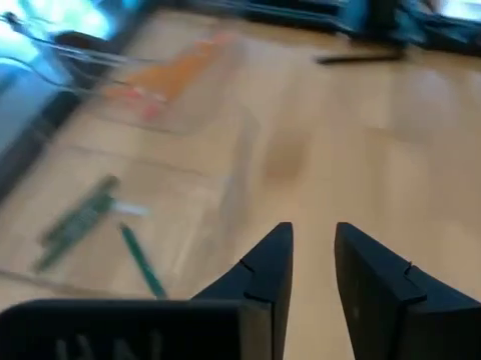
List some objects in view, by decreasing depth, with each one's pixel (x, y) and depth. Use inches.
black plastic part: [399, 55]; 19.0 in
orange object: [165, 82]; 16.9 in
black plastic part: [83, 74]; 16.2 in
green marker: [85, 218]; 12.4 in
green marker: [148, 274]; 11.3 in

